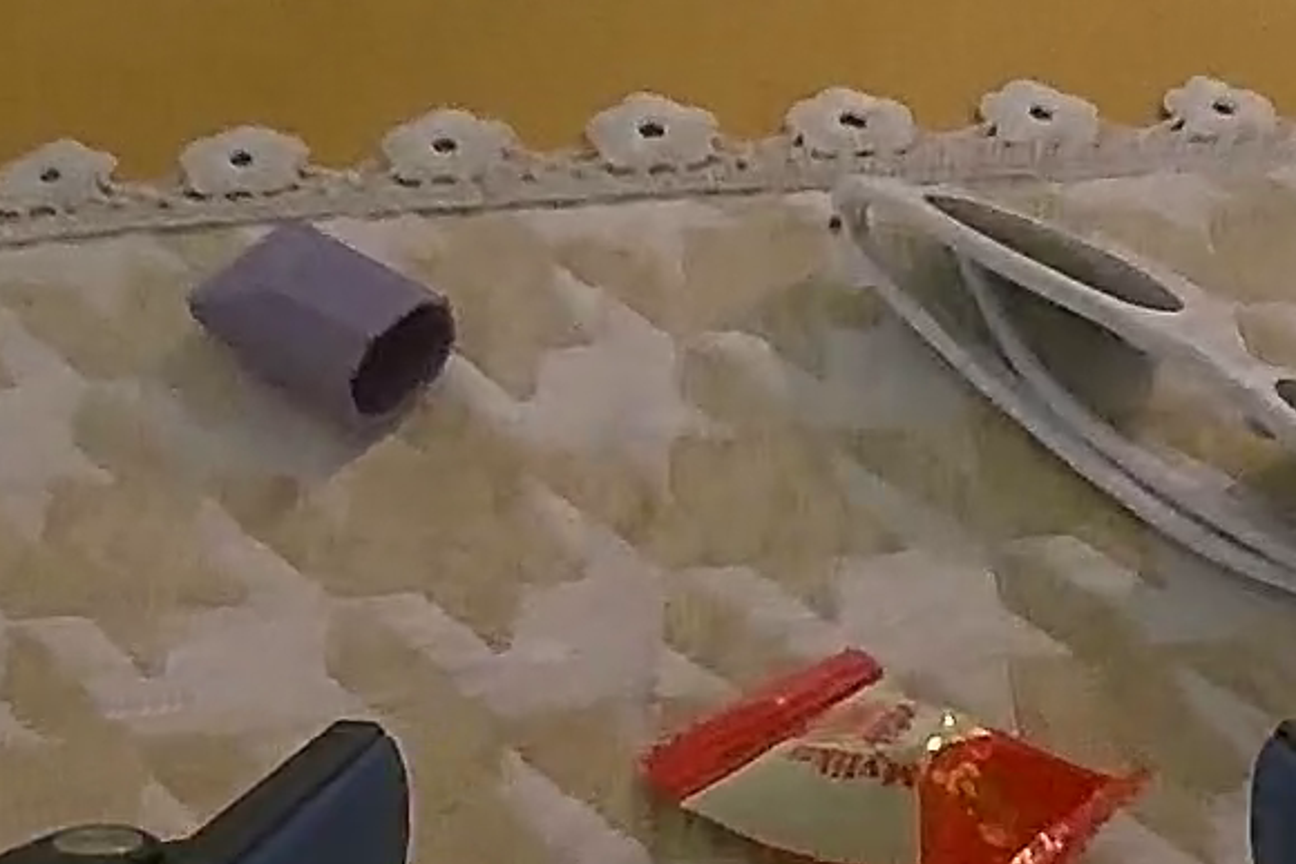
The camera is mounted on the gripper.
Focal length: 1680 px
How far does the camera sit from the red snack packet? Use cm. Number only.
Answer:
16.9
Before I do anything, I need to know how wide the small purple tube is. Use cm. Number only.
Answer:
2.2
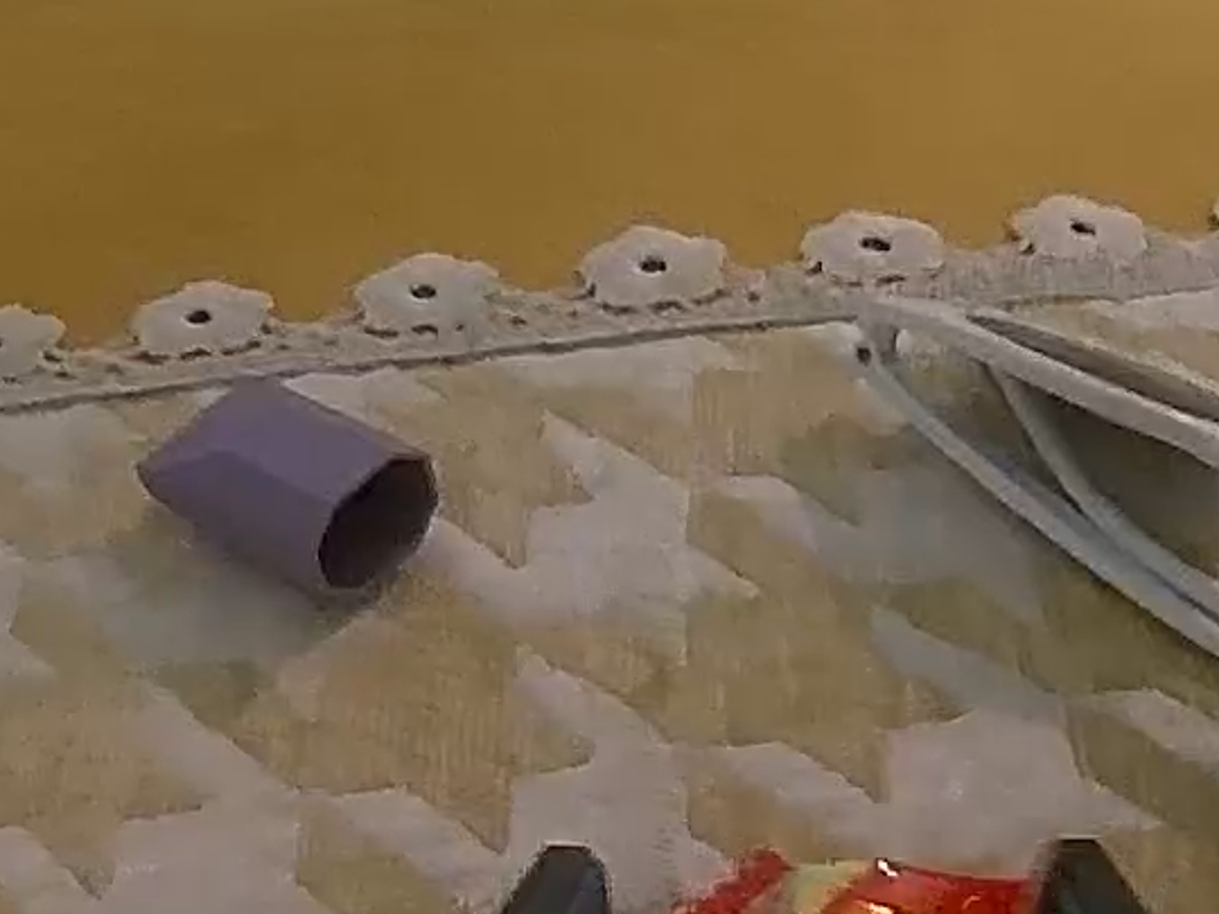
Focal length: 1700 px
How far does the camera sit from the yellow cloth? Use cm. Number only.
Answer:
29.4
